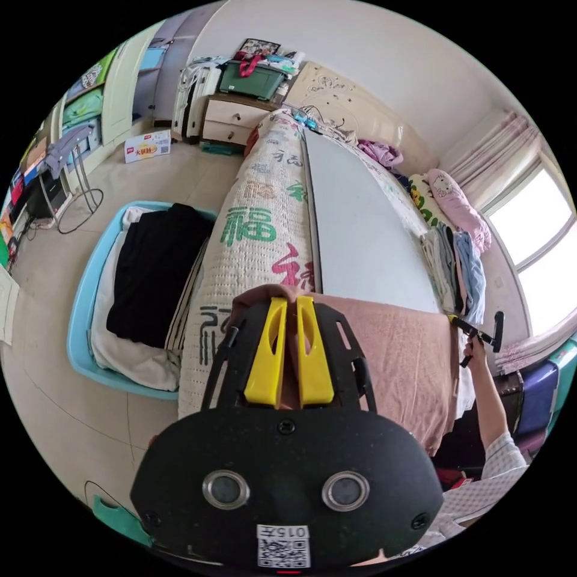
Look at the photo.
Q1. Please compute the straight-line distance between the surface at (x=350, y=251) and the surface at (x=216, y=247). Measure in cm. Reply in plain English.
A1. They're about 27.4 cm apart.

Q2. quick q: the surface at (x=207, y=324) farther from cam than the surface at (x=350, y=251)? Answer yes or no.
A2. no

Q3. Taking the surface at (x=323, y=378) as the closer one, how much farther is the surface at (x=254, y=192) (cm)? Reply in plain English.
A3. Something like 28.0 cm.

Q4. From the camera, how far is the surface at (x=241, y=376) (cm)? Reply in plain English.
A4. Approximately 6.7 cm.

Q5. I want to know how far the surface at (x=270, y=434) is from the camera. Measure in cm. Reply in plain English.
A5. The camera is 4.3 cm from the surface at (x=270, y=434).

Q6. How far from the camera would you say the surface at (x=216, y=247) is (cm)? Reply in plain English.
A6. 26.4 cm from the camera.

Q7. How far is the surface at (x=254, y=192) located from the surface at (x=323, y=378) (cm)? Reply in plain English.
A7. That's roughly 40.5 cm.

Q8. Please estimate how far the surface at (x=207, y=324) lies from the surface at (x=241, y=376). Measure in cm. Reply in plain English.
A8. Somewhere around 16.2 cm.

